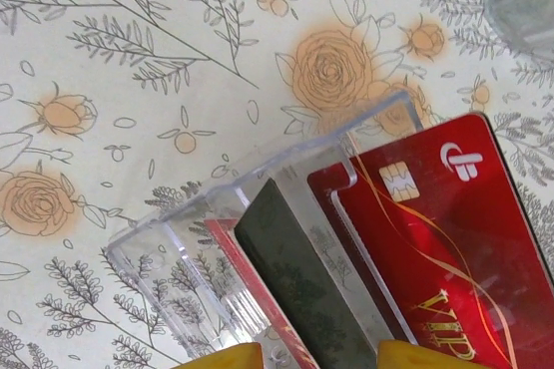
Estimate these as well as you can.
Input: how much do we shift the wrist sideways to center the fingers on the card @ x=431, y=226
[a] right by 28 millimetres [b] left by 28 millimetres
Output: a
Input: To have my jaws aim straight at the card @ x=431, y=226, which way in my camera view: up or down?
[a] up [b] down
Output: a
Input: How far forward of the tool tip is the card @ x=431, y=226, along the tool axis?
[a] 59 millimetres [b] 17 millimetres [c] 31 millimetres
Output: b
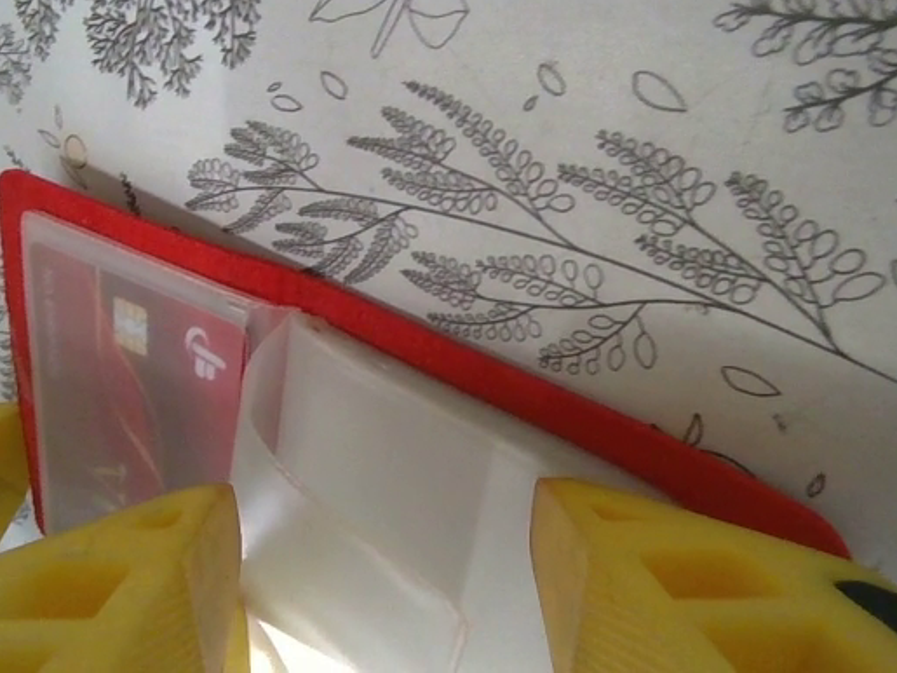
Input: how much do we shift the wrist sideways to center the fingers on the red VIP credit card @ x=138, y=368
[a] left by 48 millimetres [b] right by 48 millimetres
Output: a
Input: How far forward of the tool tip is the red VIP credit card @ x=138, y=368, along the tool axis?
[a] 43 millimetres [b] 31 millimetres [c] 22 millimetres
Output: a
